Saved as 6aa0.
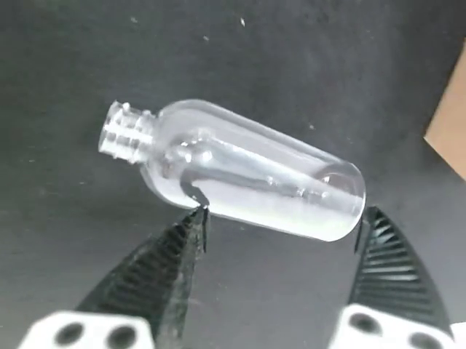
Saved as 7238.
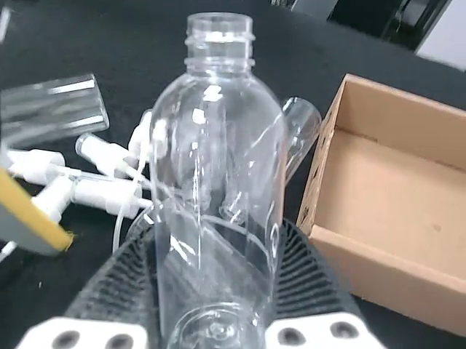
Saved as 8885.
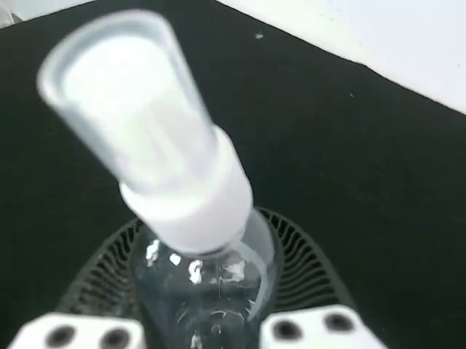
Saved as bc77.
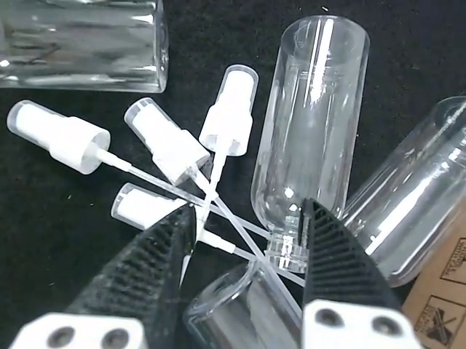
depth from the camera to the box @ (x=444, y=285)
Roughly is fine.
16 centimetres
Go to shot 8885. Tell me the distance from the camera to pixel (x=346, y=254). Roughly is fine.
18 centimetres
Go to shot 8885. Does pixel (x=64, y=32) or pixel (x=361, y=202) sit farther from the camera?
Pixel (x=64, y=32)
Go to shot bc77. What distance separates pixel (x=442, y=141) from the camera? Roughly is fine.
17 centimetres
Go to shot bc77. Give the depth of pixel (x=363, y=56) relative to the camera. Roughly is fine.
16 centimetres
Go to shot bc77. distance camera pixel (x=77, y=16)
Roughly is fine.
17 centimetres
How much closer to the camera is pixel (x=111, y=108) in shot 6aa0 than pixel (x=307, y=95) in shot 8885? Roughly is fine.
14 centimetres
